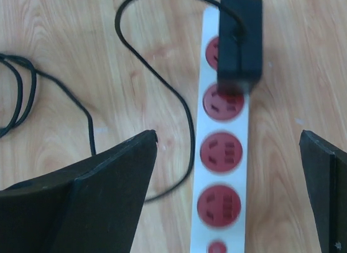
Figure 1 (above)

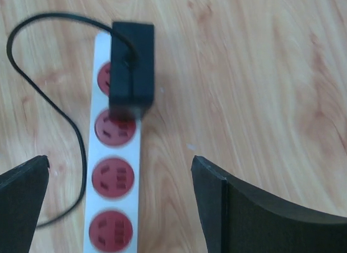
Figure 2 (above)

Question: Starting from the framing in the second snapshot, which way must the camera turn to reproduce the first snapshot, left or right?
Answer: Left

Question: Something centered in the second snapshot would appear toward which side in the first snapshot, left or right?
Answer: Right

